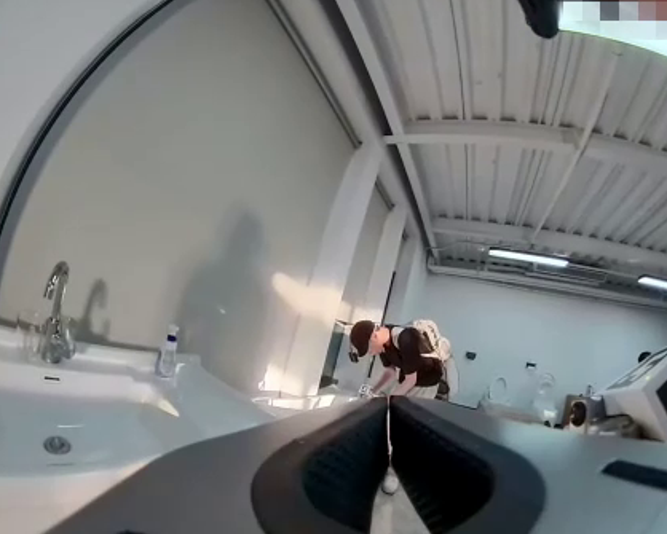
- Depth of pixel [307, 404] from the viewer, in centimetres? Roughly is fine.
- 137 cm
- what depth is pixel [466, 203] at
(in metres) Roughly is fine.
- 2.53 m
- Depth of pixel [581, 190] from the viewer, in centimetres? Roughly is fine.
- 151 cm
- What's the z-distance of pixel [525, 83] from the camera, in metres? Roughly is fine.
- 1.04 m
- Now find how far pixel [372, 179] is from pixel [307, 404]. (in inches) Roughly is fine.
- 66 in
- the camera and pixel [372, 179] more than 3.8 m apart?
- no
